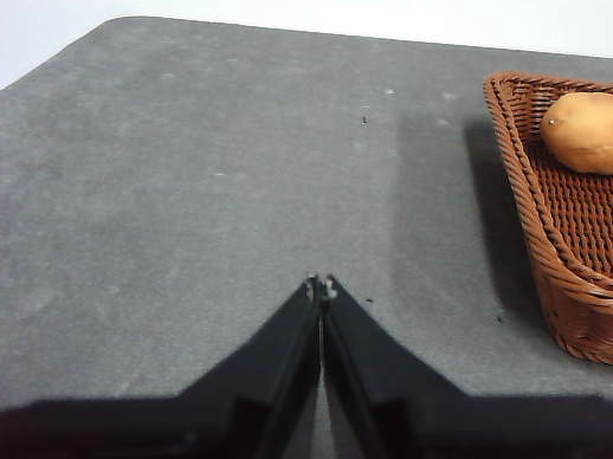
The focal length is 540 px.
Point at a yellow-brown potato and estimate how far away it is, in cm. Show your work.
Location: (598, 131)
Edges: (599, 92), (599, 173)
Apparent size = 173 − 92 = 81 px
Physical size ≈ 6.2 cm
Depth = focal length × physical size ÷ apparent size = 540 × 6.2 ÷ 81 = 41.3 cm
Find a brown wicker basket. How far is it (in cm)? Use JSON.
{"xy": [608, 240], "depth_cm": 35.1}
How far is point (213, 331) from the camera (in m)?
0.275
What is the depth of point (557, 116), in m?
0.406
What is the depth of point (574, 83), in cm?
44.6
